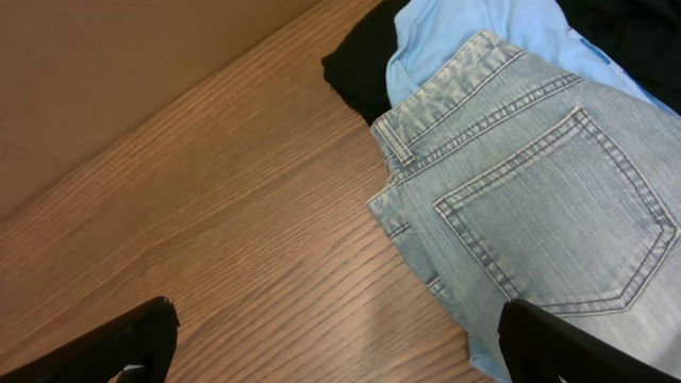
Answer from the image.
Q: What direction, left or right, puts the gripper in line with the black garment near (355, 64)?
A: Right
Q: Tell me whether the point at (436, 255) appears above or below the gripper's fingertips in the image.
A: Above
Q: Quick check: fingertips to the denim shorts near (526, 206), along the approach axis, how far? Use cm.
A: 15.6 centimeters
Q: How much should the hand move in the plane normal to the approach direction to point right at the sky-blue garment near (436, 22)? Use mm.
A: Right by 89 millimeters, then up by 80 millimeters
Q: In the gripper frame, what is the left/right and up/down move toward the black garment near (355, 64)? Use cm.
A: Right by 1.6 centimeters, then up by 4.3 centimeters
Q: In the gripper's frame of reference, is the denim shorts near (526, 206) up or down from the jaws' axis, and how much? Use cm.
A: Down by 4.6 centimeters
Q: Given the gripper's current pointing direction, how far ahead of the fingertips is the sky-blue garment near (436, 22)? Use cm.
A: 27.8 centimeters
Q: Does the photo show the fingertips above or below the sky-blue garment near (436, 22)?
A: Below
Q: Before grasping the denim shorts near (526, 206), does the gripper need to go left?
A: No
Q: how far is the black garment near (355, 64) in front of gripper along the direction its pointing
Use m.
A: 0.290 meters
